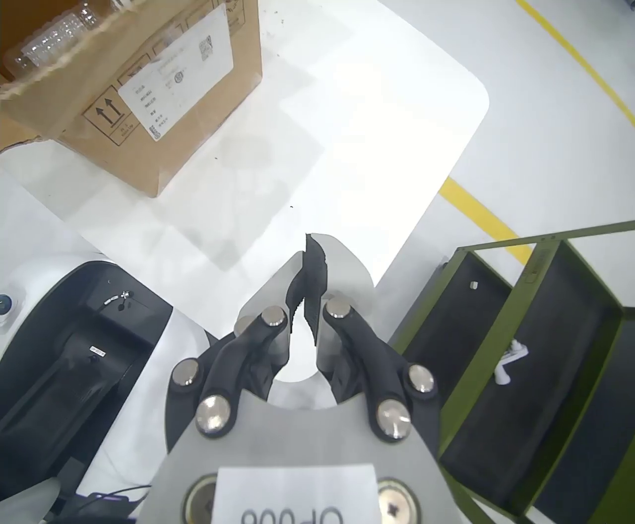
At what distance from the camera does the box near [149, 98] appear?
8.2 inches
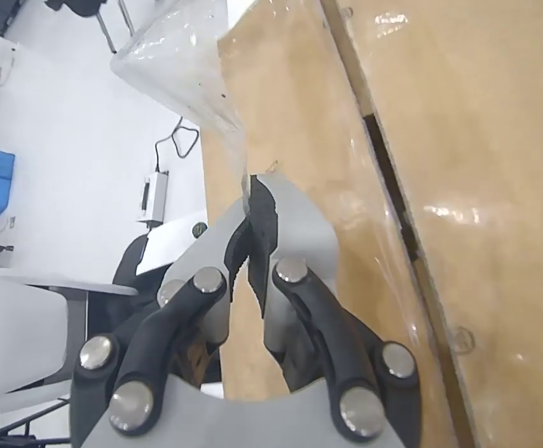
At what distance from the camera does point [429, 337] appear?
4.8 inches
